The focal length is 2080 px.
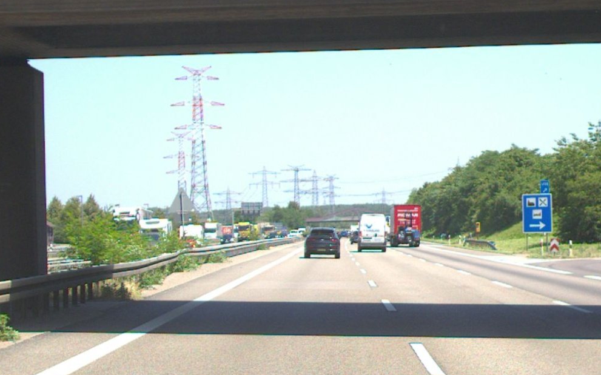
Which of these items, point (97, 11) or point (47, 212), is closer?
point (97, 11)

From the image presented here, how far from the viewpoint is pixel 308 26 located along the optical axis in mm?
38119

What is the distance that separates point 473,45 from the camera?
1526 inches

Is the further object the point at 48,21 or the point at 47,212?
the point at 47,212

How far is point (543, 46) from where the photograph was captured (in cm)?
3919

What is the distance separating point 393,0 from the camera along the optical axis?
3035 centimetres

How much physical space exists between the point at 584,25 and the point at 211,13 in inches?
350

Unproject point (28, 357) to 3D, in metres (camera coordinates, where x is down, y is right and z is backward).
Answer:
(1.99, -3.20, -24.53)

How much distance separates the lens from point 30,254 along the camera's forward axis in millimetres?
38831

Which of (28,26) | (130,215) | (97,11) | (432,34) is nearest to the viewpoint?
(97,11)

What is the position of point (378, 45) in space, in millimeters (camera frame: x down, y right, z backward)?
(-2612, 1431, -38355)

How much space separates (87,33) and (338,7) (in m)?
9.10

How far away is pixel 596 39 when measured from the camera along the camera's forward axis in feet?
124

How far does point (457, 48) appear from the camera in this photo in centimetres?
3944

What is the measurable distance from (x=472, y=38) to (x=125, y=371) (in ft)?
56.0

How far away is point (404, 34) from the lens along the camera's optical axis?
124ft

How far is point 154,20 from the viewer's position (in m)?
32.2

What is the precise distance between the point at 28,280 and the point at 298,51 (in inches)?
355

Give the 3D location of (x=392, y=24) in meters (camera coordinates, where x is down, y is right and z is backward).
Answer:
(-2.95, 1.68, -37.83)

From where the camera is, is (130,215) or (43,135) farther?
(130,215)

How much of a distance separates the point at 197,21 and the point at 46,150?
7.45 metres

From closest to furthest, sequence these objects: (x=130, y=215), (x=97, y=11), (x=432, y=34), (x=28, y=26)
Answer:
1. (x=97, y=11)
2. (x=28, y=26)
3. (x=432, y=34)
4. (x=130, y=215)

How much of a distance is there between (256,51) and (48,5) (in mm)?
8675
